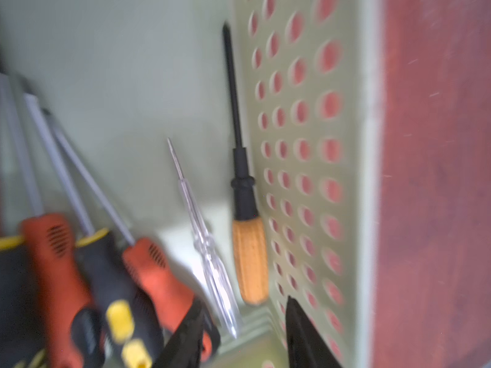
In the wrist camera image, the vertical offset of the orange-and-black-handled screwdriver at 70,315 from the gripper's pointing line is 0.013 m down.
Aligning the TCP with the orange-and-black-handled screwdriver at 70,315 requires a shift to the left.
